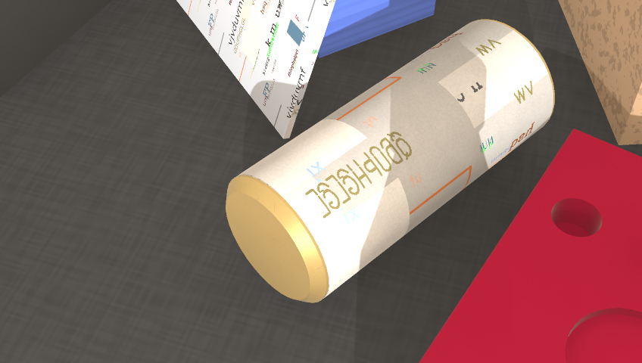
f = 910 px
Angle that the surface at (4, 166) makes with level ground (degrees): 0°
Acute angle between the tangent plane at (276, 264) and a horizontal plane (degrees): 90°
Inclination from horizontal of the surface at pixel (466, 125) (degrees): 46°
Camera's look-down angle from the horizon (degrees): 49°
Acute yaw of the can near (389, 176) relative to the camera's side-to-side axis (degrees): 43°
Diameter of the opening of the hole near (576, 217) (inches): 0.7 inches
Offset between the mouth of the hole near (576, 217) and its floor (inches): 0.5 inches
